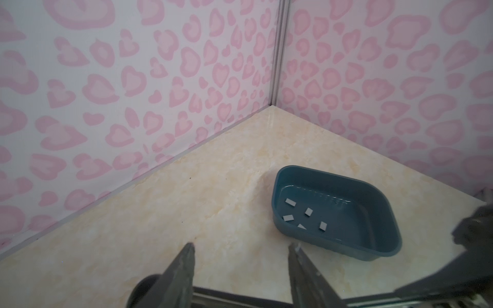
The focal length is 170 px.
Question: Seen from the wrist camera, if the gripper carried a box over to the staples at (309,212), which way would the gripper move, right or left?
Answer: right

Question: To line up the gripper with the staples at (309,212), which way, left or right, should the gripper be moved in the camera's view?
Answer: right

